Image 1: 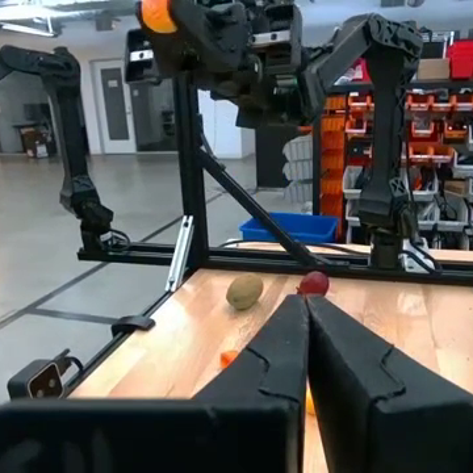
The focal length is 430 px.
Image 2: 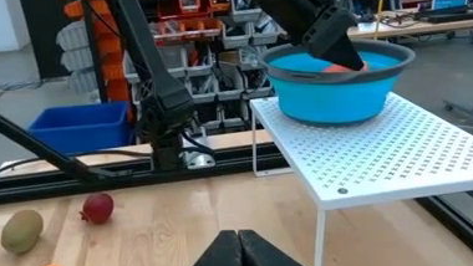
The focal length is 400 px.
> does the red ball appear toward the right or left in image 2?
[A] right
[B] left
B
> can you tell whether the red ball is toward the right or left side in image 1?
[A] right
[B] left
A
